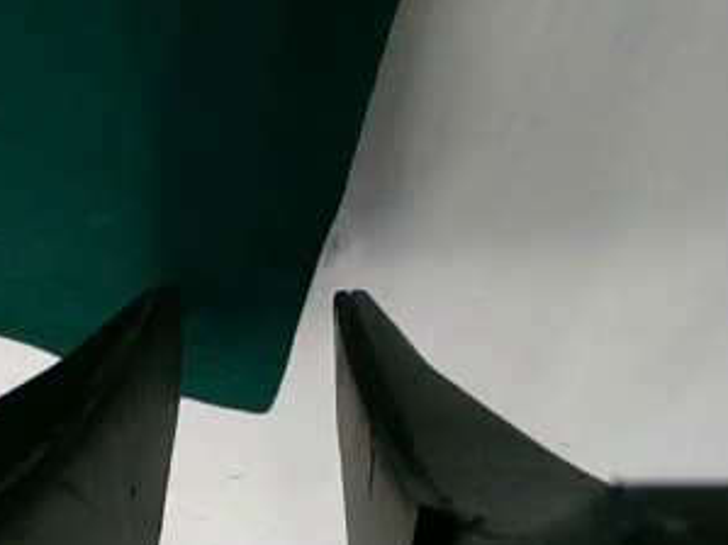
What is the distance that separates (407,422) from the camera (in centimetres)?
9.2

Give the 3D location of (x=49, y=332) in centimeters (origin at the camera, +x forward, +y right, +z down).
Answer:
(17.7, -5.9, 1.1)

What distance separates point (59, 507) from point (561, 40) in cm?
8.5

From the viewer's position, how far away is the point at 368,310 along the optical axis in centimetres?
13.2

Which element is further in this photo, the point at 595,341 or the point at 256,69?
the point at 595,341

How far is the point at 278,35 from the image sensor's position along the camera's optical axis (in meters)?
0.124

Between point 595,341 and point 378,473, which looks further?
point 595,341

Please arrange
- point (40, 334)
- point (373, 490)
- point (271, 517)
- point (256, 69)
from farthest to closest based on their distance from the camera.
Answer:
point (271, 517), point (40, 334), point (256, 69), point (373, 490)

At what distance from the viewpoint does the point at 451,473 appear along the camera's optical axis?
0.262 ft

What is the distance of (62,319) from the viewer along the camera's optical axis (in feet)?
0.570

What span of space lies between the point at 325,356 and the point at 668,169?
0.073 m

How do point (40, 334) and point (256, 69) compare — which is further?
point (40, 334)

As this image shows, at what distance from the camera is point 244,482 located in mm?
225

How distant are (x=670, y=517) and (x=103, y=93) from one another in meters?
0.114

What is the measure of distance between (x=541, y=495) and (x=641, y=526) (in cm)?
4.1

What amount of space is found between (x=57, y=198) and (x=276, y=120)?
0.132 ft

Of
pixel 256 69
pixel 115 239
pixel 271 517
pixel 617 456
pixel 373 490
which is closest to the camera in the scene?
pixel 373 490

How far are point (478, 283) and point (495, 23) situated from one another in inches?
2.10

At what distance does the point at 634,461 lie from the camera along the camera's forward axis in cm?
20.7

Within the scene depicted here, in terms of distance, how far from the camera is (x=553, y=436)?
20.1 cm

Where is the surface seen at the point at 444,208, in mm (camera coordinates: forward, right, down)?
(150, 12, -10)

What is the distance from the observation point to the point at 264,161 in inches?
5.58

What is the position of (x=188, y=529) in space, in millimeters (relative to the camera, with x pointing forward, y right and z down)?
(246, -45, 65)
